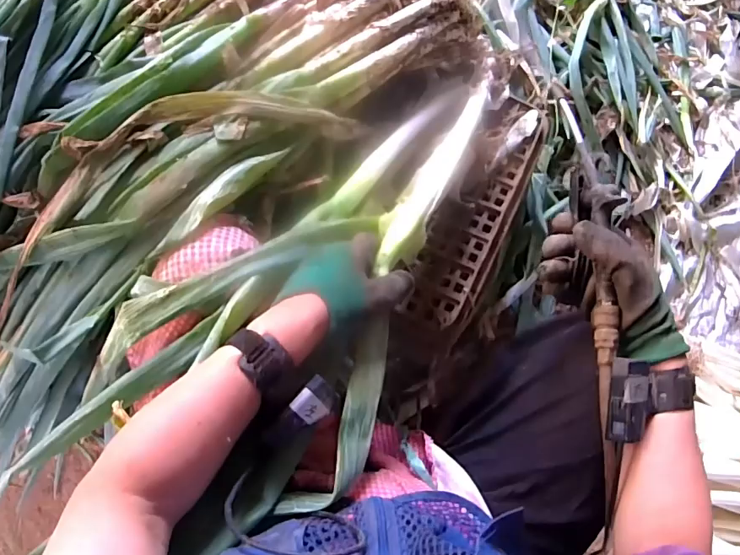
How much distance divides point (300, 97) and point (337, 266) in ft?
0.748

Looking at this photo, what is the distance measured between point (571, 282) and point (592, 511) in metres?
0.231

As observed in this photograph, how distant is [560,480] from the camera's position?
44.3 cm

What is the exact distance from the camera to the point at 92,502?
275mm

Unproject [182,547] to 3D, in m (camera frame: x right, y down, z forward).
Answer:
(-0.147, 0.216, 0.352)

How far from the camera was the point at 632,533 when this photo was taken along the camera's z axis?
0.352m

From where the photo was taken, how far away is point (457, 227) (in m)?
0.695

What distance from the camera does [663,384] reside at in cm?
38.6

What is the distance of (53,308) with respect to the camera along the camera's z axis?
0.497 metres

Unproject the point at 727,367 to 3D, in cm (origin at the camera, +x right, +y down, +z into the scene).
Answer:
(72.5, 18.5, 85.9)

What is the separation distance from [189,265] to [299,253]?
0.351 feet

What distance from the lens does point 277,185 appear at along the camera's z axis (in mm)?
601

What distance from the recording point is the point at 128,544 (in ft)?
0.841

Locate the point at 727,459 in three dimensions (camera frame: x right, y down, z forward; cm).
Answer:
(58.2, 29.9, 66.0)

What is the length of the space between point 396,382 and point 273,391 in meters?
0.467

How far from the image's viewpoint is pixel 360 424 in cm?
44.0
